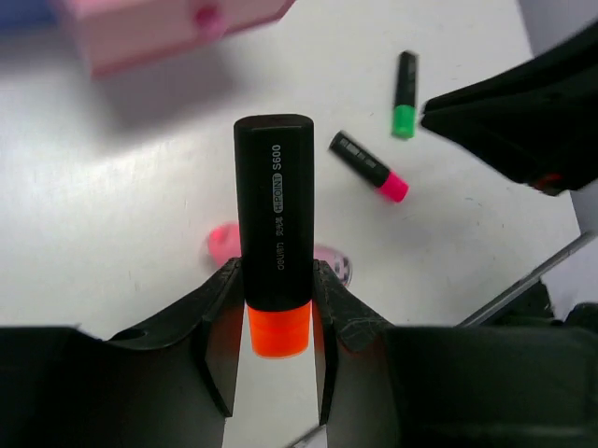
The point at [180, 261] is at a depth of 32 centimeters.
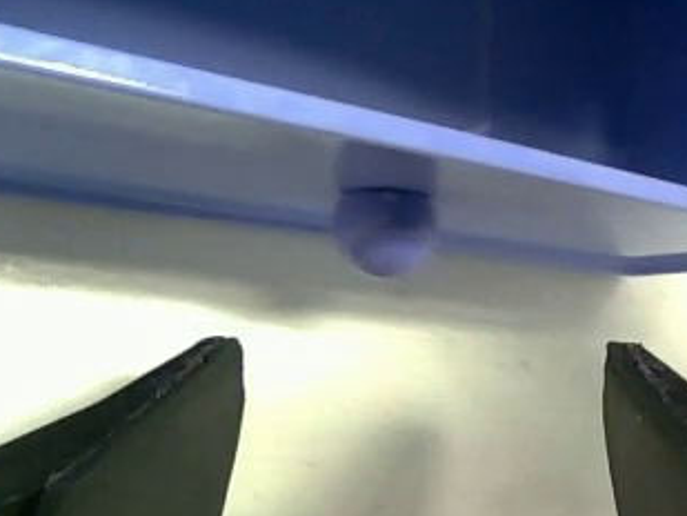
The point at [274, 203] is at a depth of 17 centimeters.
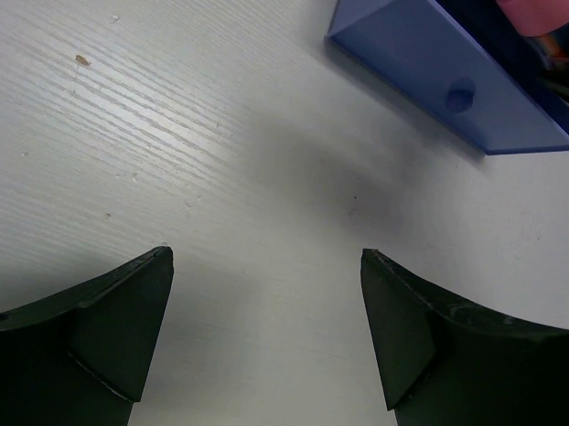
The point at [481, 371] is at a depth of 6 centimeters.
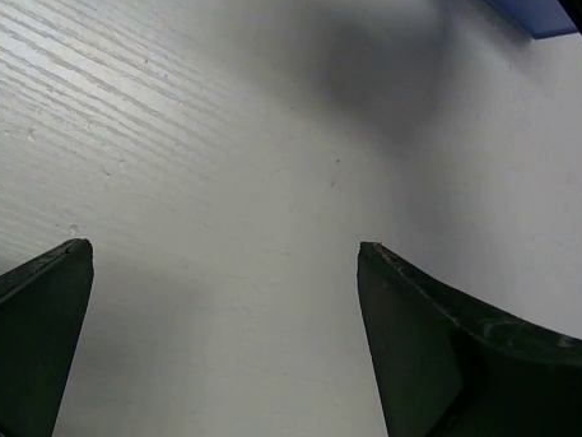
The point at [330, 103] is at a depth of 28 centimeters.
